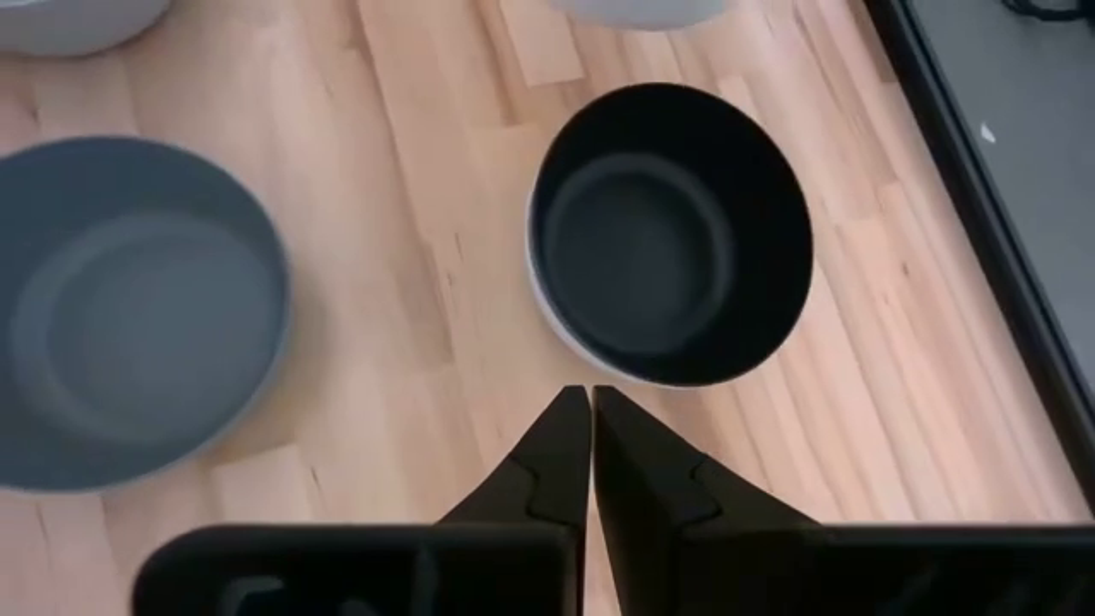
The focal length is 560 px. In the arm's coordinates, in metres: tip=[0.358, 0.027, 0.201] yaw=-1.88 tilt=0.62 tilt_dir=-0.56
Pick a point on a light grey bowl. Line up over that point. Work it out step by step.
Light grey bowl: at (47, 26)
Spot straight below the gripper: (498, 432)
Offset right in the image ≈ -0.241 m
Offset up in the image ≈ 0.200 m
Image right, in the arm's axes = (cos(yaw), sin(yaw)) = (cos(-1.88), sin(-1.88)) = (-0.304, -0.953)
Image up, in the arm's axes = (-sin(yaw), cos(yaw)) = (0.953, -0.304)
Move = offset right * image right + offset up * image up = -0.241 * (-0.304, -0.953) + 0.200 * (0.953, -0.304) = (0.264, 0.169) m
New position = tip + move = (0.358, 0.027) + (0.264, 0.169) = (0.622, 0.196) m
Length of the move = sqrt(0.264^2 + 0.169^2) = 0.313 m
Lined up already (within 0.02 m)? 0.313 >= 0.02, so no
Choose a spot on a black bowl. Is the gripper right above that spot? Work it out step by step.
Black bowl: at (671, 240)
Spot straight below the gripper: (498, 432)
Offset right in the image ≈ 0.103 m
Offset up in the image ≈ 0.117 m
Image right, in the arm's axes = (cos(yaw), sin(yaw)) = (cos(-1.88), sin(-1.88)) = (-0.304, -0.953)
Image up, in the arm's axes = (-sin(yaw), cos(yaw)) = (0.953, -0.304)
Move = offset right * image right + offset up * image up = 0.103 * (-0.304, -0.953) + 0.117 * (0.953, -0.304) = (0.080, -0.134) m
New position = tip + move = (0.358, 0.027) + (0.080, -0.134) = (0.438, -0.107) m
Length of the move = sqrt(0.080^2 + (-0.134)^2) = 0.156 m
Lined up (within 0.02 m)? 0.156 >= 0.02, so no
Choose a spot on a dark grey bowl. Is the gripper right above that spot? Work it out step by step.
Dark grey bowl: at (146, 267)
Spot straight below the gripper: (498, 432)
Offset right in the image ≈ -0.193 m
Offset up in the image ≈ 0.084 m
Image right, in the arm's axes = (cos(yaw), sin(yaw)) = (cos(-1.88), sin(-1.88)) = (-0.304, -0.953)
Image up, in the arm's axes = (-sin(yaw), cos(yaw)) = (0.953, -0.304)
Move = offset right * image right + offset up * image up = -0.193 * (-0.304, -0.953) + 0.084 * (0.953, -0.304) = (0.139, 0.158) m
New position = tip + move = (0.358, 0.027) + (0.139, 0.158) = (0.497, 0.185) m
Length of the move = sqrt(0.139^2 + 0.158^2) = 0.210 m
Lined up (within 0.02 m)? 0.210 >= 0.02, so no
